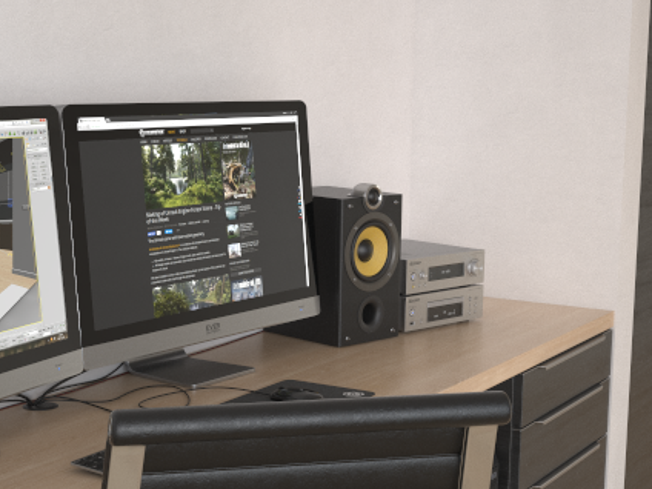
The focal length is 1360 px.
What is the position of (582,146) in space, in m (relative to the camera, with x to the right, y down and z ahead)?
(0.66, -0.25, 3.49)

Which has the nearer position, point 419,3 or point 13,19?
point 13,19

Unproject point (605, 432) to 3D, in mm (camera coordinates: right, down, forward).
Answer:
(723, 488, 3510)

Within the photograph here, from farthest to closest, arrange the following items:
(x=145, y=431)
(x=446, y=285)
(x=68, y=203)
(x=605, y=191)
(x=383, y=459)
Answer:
(x=605, y=191) > (x=446, y=285) > (x=68, y=203) > (x=383, y=459) > (x=145, y=431)

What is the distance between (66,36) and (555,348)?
1.34 meters

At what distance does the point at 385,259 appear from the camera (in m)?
3.05

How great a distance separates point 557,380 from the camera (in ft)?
10.4

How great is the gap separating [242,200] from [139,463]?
50.6 inches

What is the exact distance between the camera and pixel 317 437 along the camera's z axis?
1558 millimetres

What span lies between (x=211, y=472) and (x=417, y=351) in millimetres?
1441

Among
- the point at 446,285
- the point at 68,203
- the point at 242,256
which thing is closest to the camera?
the point at 68,203

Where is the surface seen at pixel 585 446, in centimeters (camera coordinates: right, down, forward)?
(65, 50, 338)

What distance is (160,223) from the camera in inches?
100

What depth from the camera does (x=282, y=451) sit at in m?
1.55

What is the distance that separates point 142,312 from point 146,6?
24.2 inches

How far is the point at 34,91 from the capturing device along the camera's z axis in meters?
2.42

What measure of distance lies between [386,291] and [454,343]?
191 millimetres

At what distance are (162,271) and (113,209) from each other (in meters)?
0.17

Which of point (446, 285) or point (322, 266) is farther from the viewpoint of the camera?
point (446, 285)

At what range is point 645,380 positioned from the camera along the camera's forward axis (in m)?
3.78

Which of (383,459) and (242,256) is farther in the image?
(242,256)

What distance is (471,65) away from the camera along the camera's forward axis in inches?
142

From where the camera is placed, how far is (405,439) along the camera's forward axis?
1.59 m
